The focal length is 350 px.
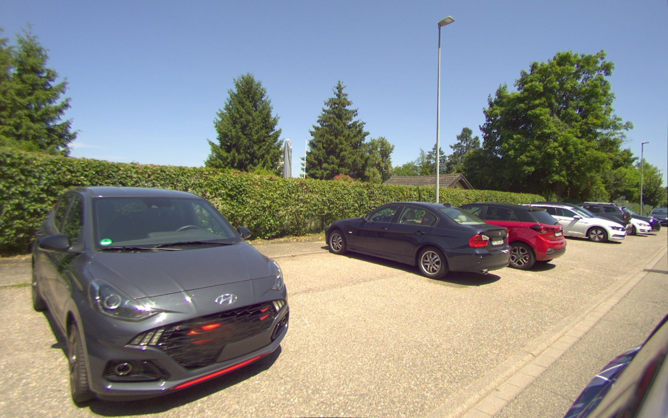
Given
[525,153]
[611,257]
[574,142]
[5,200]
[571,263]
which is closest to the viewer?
[5,200]

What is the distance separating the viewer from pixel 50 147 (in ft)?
64.1

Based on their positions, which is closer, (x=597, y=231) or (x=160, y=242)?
(x=160, y=242)

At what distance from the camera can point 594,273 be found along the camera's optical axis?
7.81 m

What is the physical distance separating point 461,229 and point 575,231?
12331 millimetres

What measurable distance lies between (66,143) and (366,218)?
2164 centimetres

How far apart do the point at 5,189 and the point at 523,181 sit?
40.1 m

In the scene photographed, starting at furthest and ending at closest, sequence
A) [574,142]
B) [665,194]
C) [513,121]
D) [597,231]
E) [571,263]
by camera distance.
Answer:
[665,194]
[513,121]
[574,142]
[597,231]
[571,263]

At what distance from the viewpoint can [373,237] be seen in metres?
7.74

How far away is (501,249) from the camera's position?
21.6 feet

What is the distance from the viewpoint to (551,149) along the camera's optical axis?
28307 millimetres

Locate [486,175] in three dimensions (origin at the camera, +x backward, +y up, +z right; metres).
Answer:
(-36.11, 2.94, 16.39)

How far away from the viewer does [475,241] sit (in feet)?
20.0

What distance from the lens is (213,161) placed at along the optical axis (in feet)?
102

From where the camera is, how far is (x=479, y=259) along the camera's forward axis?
6.16 metres

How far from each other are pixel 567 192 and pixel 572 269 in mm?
30133

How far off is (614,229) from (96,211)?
17.9 metres

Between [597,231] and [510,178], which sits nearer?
[597,231]

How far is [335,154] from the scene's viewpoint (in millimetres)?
31319

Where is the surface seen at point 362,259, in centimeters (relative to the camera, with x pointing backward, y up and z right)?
(-804, -122, 77)

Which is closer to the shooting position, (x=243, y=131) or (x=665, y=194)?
(x=243, y=131)

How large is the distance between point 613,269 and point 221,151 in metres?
28.9

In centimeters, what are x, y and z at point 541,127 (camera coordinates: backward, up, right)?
(-3000, 645, 1842)
